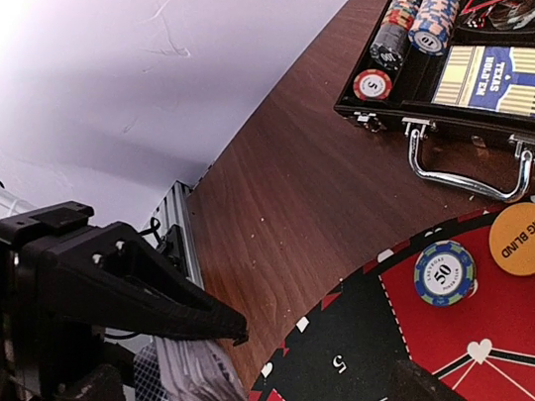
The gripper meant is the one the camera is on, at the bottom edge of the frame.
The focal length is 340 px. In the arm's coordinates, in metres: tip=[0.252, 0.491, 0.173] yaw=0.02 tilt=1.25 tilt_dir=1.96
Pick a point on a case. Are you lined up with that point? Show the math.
Case: at (444, 110)
Spot straight below the gripper: (432, 389)
Error right in the picture ~ 0.083 m
Error up in the picture ~ 0.170 m
Picture right, in the arm's axes = (cos(yaw), sin(yaw)) = (cos(0.02), sin(0.02)) = (1.000, 0.020)
Picture up, in the arm's axes = (-sin(yaw), cos(yaw)) = (-0.020, 1.000)
Move = error right * picture right + error up * picture up = 0.083 * (1.000, 0.020) + 0.170 * (-0.020, 1.000) = (0.080, 0.172) m
Goal = tip + move = (0.252, 0.491) + (0.080, 0.172) = (0.332, 0.663) m
Length of the move = sqrt(0.080**2 + 0.172**2) = 0.190 m
Lined up (within 0.02 m)? 0.190 >= 0.02, so no
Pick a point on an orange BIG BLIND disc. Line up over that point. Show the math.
Orange BIG BLIND disc: at (523, 240)
Spot straight below the gripper: (432, 389)
Error right in the picture ~ 0.088 m
Error up in the picture ~ 0.068 m
Picture right, in the arm's axes = (cos(yaw), sin(yaw)) = (cos(0.02), sin(0.02)) = (1.000, 0.020)
Picture up, in the arm's axes = (-sin(yaw), cos(yaw)) = (-0.020, 1.000)
Move = error right * picture right + error up * picture up = 0.088 * (1.000, 0.020) + 0.068 * (-0.020, 1.000) = (0.087, 0.070) m
Goal = tip + move = (0.252, 0.491) + (0.087, 0.070) = (0.339, 0.561) m
Length of the move = sqrt(0.087**2 + 0.070**2) = 0.112 m
Lined up already (within 0.02 m)? 0.112 >= 0.02, so no
